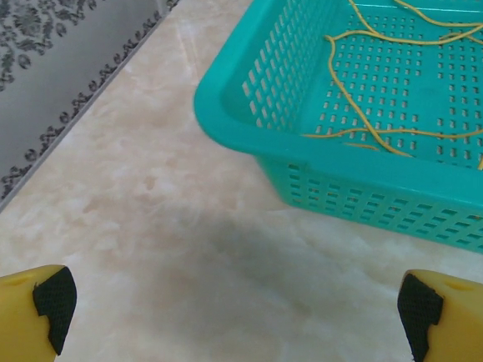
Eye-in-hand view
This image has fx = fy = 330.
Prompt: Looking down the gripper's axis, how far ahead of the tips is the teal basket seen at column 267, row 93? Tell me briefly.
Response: Close to 13.9 centimeters.

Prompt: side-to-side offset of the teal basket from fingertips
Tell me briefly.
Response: Roughly 2.0 centimeters to the right.

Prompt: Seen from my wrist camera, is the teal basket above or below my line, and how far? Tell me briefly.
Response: Approximately 2.1 centimeters up.

